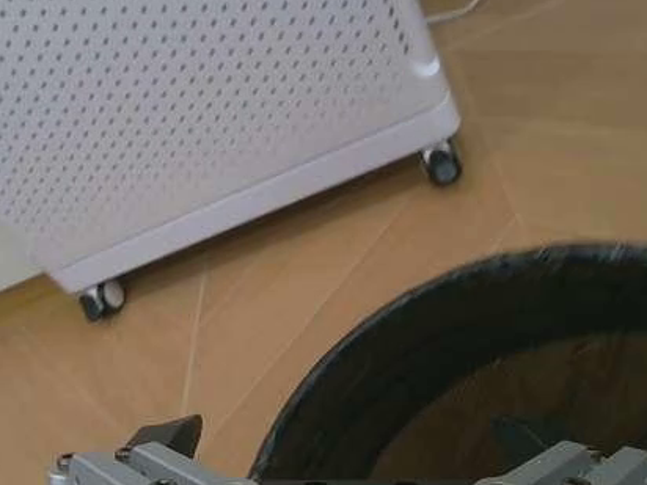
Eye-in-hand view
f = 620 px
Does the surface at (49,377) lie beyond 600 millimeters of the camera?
yes
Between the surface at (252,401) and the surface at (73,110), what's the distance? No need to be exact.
36 centimeters
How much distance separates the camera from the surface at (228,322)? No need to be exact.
73 centimeters
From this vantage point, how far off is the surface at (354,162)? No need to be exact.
72 centimeters
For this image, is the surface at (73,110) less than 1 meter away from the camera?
yes
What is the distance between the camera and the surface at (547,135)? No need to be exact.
72 centimeters
